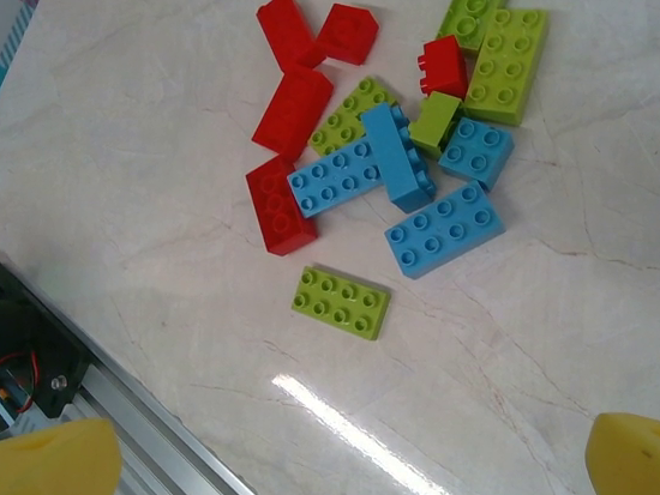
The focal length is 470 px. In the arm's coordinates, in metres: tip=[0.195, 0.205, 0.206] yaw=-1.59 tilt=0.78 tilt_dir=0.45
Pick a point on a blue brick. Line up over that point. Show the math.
Blue brick: at (462, 219)
Going straight down, the gripper lands at: (491, 391)
Gap right in the picture ≈ -0.006 m
Gap up in the picture ≈ 0.097 m
Picture right, in the arm's axes = (cos(yaw), sin(yaw)) = (cos(-1.59), sin(-1.59)) = (-0.019, -1.000)
Picture up, in the arm's axes = (-sin(yaw), cos(yaw)) = (1.000, -0.019)
Move = gap right × picture right + gap up × picture up = -0.006 × (-0.019, -1.000) + 0.097 × (1.000, -0.019) = (0.097, 0.004) m
Goal = tip + move = (0.195, 0.205) + (0.097, 0.004) = (0.292, 0.209) m
Distance to move = √(0.097² + 0.004²) = 0.097 m
Lined up before the move (within 0.02 m)? 0.097 ≥ 0.02, so no
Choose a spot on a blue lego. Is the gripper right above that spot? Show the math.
Blue lego: at (478, 150)
Going straight down, the gripper lands at: (491, 391)
Gap right in the picture ≈ 0.006 m (measured in the arm's xy plane; from this camera angle, the point appears left of the landing spot)
Gap up in the picture ≈ 0.137 m
Picture right, in the arm's axes = (cos(yaw), sin(yaw)) = (cos(-1.59), sin(-1.59)) = (-0.019, -1.000)
Picture up, in the arm's axes = (-sin(yaw), cos(yaw)) = (1.000, -0.019)
Move = gap right × picture right + gap up × picture up = 0.006 × (-0.019, -1.000) + 0.137 × (1.000, -0.019) = (0.137, -0.009) m
Goal = tip + move = (0.195, 0.205) + (0.137, -0.009) = (0.332, 0.196) m
Distance to move = √(0.137² + (-0.009)²) = 0.137 m
Lined up (within 0.02 m)? 0.137 ≥ 0.02, so no
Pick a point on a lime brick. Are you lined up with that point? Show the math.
Lime brick: at (340, 302)
Going straight down, the gripper lands at: (491, 391)
Gap right in the picture ≈ -0.090 m
Gap up in the picture ≈ 0.056 m
Picture right, in the arm's axes = (cos(yaw), sin(yaw)) = (cos(-1.59), sin(-1.59)) = (-0.019, -1.000)
Picture up, in the arm's axes = (-sin(yaw), cos(yaw)) = (1.000, -0.019)
Move = gap right × picture right + gap up × picture up = -0.090 × (-0.019, -1.000) + 0.056 × (1.000, -0.019) = (0.058, 0.089) m
Goal = tip + move = (0.195, 0.205) + (0.058, 0.089) = (0.253, 0.294) m
Distance to move = √(0.058² + 0.089²) = 0.106 m
Lined up (within 0.02 m)? 0.106 ≥ 0.02, so no
